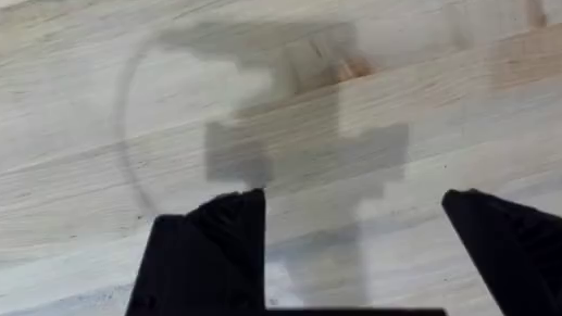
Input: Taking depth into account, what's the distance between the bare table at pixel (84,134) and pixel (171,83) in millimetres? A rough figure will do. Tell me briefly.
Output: About 96 mm apart.
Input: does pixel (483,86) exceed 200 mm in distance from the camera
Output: Yes.
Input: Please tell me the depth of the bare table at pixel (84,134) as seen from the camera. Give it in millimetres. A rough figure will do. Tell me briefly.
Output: That's 365 mm.
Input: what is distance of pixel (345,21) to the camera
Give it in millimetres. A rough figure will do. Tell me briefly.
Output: 362 mm, roughly.
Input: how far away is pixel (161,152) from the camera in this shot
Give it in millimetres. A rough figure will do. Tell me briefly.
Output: 373 mm from the camera.
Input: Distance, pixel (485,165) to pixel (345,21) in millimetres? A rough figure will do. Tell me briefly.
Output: Approximately 197 mm.
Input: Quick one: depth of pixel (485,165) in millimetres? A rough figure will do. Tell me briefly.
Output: Depth: 398 mm.
